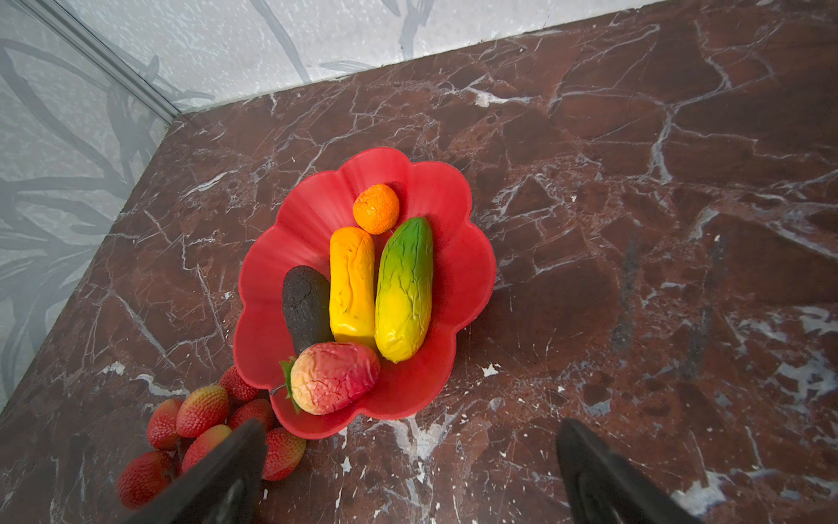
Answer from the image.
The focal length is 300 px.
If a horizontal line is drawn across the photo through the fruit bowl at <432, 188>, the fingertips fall below it.
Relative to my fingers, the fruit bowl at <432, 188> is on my right.
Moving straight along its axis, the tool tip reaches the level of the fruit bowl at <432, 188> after 22.4cm.
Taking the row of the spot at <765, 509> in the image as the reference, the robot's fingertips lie above it.
